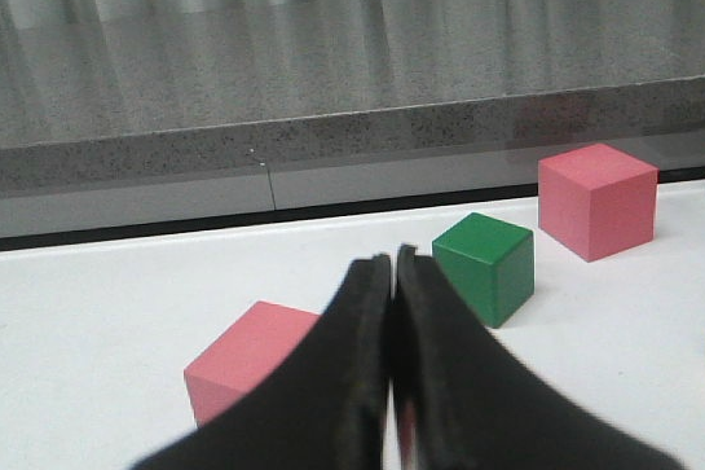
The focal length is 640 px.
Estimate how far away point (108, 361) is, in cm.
41.5
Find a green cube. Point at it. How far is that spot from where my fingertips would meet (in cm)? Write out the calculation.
Where the fingertips would meet: at (389, 335), depth ≈ 11.6 cm
Green cube: at (484, 254), depth ≈ 39.4 cm
Forward = object depth − fingertip depth = 39.4 − 11.6 = 27.8 cm
Right of the fingertips ≈ 5.8 cm
Down from the fingertips ≈ 2.9 cm
Distance = √(forward² + right² + down²) = √(27.8² + 5.8² + 2.9²) = 28.5 cm
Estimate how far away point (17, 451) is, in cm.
35.1
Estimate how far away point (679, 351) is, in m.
0.37
